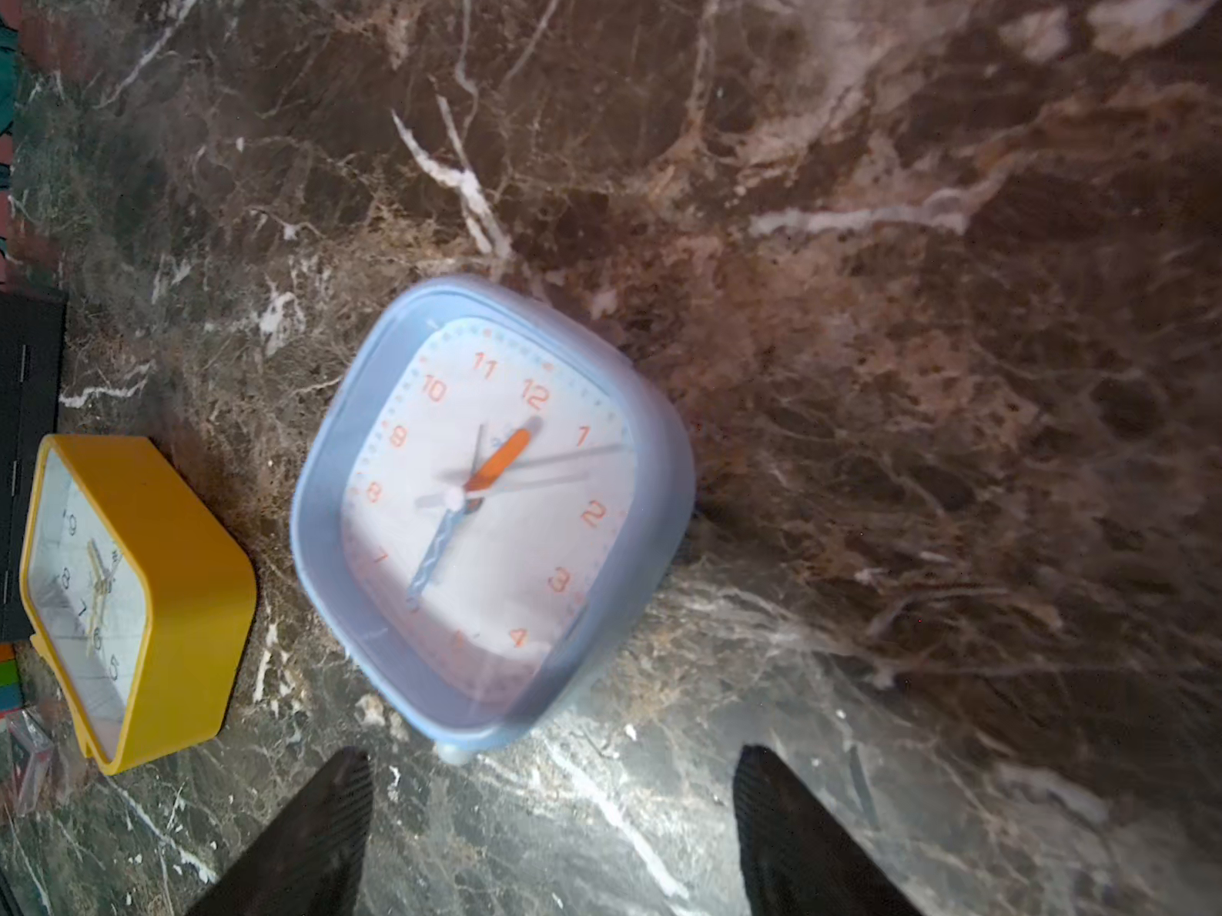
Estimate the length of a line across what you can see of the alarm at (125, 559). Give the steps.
Actual span ≈ 15.4 cm
Endpoints: (79, 435), (193, 744)
Span in the image = √((193 − 79)² + (744 − 435)²) = 329 px
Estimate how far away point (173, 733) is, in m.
0.23
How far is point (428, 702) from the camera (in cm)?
11.9
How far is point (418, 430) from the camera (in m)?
0.14
